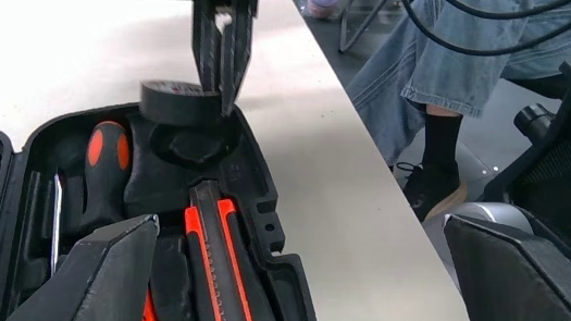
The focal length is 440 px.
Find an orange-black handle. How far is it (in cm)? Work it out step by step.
Position in the image: (109, 163)
Edges: (85, 176), (129, 178)
Size in pixels = sqrt((129 - 85)**2 + (178 - 176)**2) = 44 px
True size ~ 2.5 cm
Distance from the camera = focal length * true size / size in pixels = 440 * 2.5 / 44 = 25.0 cm
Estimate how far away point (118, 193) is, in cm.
24.6
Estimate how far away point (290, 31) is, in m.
0.400
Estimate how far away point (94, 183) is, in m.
0.247
